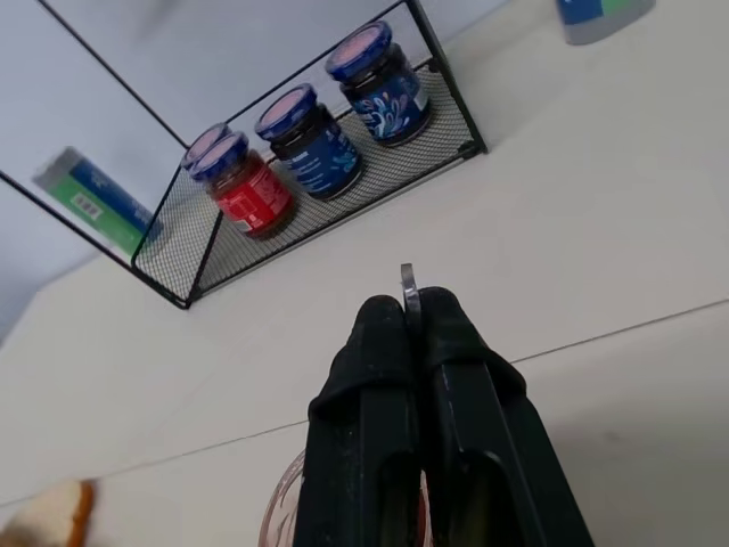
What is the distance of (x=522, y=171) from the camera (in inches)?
11.03

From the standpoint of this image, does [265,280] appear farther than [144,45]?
No

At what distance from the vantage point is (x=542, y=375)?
0.629 feet

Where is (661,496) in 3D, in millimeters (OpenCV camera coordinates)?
(99, 72, 145)

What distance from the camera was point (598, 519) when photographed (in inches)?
5.92

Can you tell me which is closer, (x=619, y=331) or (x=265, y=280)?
(x=619, y=331)

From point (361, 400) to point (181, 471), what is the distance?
10.56 inches

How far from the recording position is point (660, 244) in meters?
0.200

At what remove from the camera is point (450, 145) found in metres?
0.334

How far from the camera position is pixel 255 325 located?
33.7 cm

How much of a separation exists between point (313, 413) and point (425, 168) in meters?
0.290

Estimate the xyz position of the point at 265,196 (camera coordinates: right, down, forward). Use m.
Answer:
(-0.079, -0.067, 0.383)

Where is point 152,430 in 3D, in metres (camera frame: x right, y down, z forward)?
(-0.152, 0.114, 0.328)

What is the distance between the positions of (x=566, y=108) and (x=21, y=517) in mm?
473

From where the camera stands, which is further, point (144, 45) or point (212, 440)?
point (144, 45)

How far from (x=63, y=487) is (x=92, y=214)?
0.303 m

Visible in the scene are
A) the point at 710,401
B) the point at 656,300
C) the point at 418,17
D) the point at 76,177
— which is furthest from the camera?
the point at 76,177

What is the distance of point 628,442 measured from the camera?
0.159 metres

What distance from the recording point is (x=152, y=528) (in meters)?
0.265

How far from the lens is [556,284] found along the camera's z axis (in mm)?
217

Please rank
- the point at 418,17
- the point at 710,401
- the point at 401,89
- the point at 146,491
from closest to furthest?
1. the point at 710,401
2. the point at 418,17
3. the point at 146,491
4. the point at 401,89

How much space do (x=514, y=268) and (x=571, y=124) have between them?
0.382 ft

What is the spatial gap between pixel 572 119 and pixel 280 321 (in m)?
0.237
